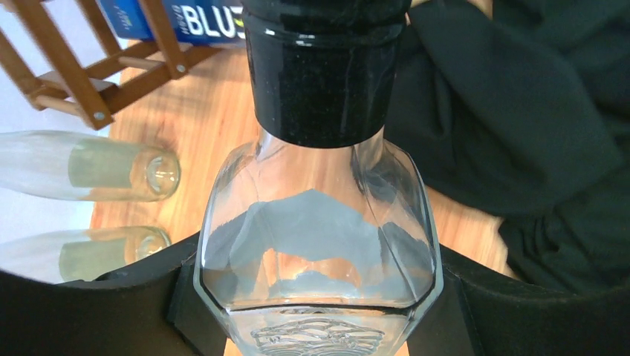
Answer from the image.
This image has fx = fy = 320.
direct distance the spot at (616, 91)–the black cap at (323, 74): 25.8 cm
point-to-point distance the wine bottle at (319, 223)–the spot at (434, 98): 24.8 cm
the spot at (450, 239) compared to the black cap at (323, 74), nearer: the black cap at (323, 74)
farther from camera (the wine bottle at (319, 223) vs the spot at (85, 26)): the spot at (85, 26)
sensor-to-spot at (257, 182) distance: 8.3 cm
